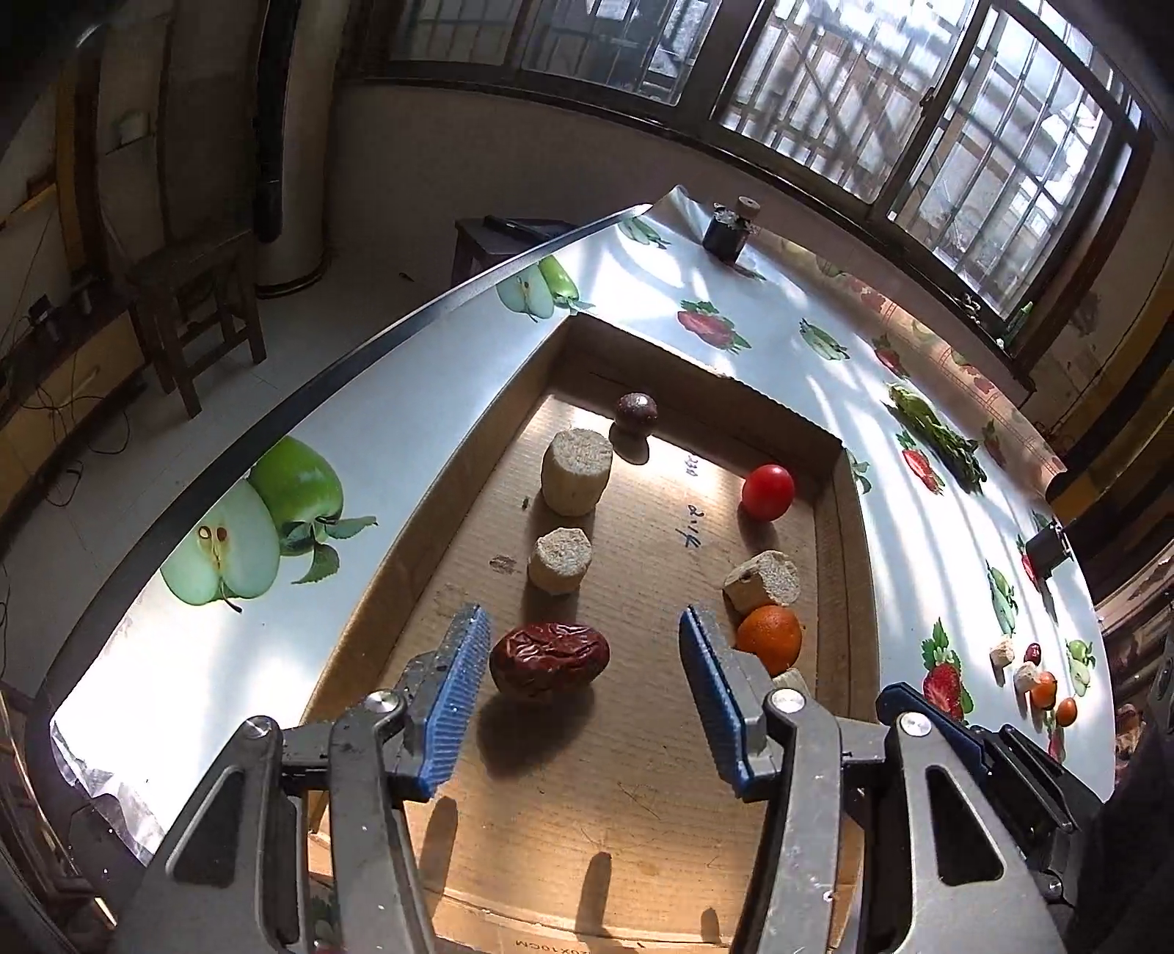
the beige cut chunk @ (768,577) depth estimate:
193 mm
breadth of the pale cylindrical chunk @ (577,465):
29 mm
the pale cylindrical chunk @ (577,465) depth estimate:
192 mm
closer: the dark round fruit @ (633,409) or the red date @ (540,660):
the red date
